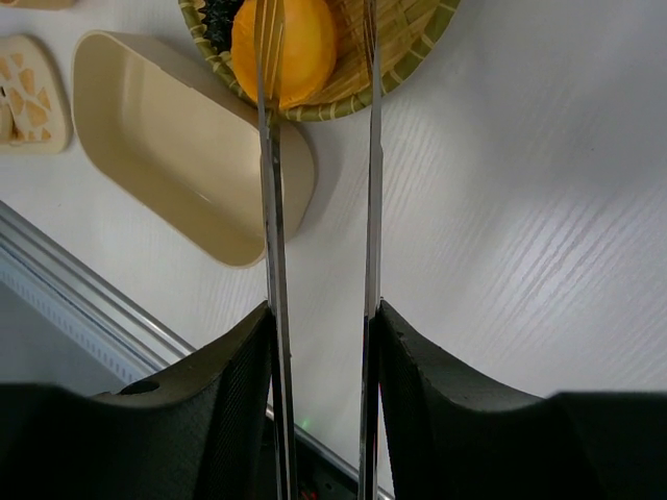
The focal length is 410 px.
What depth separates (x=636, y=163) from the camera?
0.602ft

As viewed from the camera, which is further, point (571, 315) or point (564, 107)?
point (571, 315)

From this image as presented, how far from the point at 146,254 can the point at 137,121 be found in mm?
128

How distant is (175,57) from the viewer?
26.4 centimetres

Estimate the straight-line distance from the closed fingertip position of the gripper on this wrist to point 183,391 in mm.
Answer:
81

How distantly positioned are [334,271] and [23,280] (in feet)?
1.582

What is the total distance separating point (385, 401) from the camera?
11.2 cm

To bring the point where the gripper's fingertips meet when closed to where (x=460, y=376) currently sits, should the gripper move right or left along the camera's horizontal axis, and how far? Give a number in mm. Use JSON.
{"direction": "right", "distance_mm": 29}

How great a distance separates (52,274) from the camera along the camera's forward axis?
49.5cm

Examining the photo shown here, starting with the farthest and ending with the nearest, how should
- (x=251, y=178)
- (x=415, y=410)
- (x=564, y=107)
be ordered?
(x=251, y=178) > (x=564, y=107) > (x=415, y=410)

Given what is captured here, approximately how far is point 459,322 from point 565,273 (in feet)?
0.227

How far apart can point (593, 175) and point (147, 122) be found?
307 millimetres

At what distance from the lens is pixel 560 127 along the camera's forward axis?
193 mm

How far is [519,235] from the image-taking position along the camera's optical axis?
22.0 centimetres

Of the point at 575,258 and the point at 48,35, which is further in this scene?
the point at 48,35

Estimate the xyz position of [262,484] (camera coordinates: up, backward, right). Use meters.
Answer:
(-0.194, -0.339, -0.060)

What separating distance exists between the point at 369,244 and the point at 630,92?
0.496ft

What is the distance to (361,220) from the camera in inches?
10.38

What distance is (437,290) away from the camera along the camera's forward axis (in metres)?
0.256

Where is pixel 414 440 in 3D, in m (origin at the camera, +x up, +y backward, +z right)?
(-0.035, -0.075, 0.015)

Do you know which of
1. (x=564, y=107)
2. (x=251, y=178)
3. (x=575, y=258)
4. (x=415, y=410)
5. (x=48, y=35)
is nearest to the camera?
(x=415, y=410)

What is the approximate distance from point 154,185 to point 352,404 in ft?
0.770

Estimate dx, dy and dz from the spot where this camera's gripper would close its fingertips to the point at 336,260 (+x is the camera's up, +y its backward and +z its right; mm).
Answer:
(15, -137, 6)

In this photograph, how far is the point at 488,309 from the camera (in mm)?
245

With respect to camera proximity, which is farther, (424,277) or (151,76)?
(151,76)

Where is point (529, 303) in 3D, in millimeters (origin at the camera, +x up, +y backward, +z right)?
(-29, -231, 112)

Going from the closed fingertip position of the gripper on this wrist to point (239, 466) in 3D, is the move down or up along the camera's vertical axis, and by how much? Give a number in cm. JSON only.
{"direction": "down", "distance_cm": 2.5}
